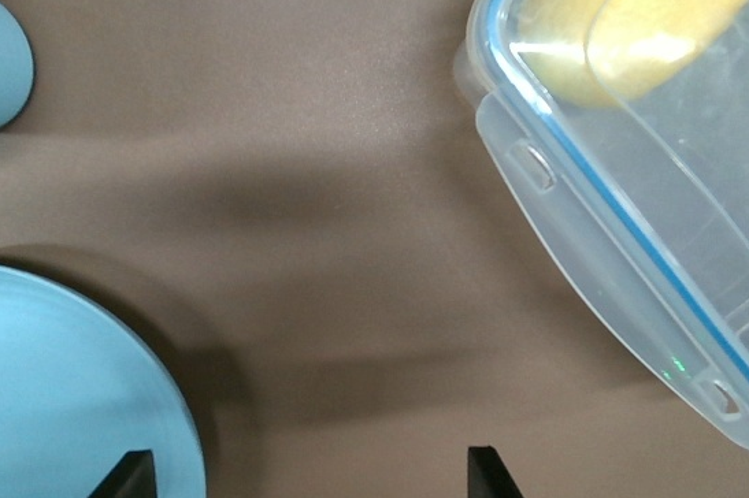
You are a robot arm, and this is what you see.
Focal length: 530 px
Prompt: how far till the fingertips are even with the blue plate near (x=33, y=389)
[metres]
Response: 0.082 metres along the approach axis.

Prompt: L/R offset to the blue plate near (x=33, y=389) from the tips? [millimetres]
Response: 135 millimetres left to line up with the blue plate near (x=33, y=389).

